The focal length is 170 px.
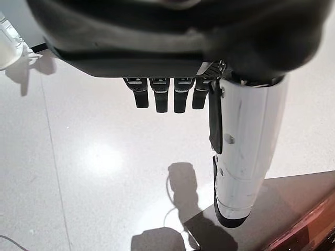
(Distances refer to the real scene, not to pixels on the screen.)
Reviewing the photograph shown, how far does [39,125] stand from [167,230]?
58.6 cm

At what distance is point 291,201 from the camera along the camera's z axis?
0.463 meters

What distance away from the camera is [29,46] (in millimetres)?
812

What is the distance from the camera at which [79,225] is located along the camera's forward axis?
1.562ft

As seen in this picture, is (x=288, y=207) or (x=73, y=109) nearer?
(x=288, y=207)

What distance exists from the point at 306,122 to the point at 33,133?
0.953m

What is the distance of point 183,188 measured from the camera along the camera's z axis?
50.7 cm

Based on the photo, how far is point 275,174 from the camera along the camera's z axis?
0.497 metres

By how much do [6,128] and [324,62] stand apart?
125.2 centimetres

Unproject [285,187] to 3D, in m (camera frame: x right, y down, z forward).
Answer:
(0.321, 0.182, 0.479)

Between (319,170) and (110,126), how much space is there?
67.8cm

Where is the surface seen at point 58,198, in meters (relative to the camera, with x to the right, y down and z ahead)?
(-0.343, 0.228, 0.513)

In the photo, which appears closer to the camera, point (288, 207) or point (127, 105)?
point (288, 207)

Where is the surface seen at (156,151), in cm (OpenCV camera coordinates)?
(-5.1, 9.6, 56.8)

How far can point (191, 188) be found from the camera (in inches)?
19.89

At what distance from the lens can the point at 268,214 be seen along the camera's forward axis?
1.485ft

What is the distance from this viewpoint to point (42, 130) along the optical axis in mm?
624

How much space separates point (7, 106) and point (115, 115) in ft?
1.489

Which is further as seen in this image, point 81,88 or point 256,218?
point 81,88

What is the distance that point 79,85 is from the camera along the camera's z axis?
722 millimetres

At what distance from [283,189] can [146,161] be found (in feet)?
1.353
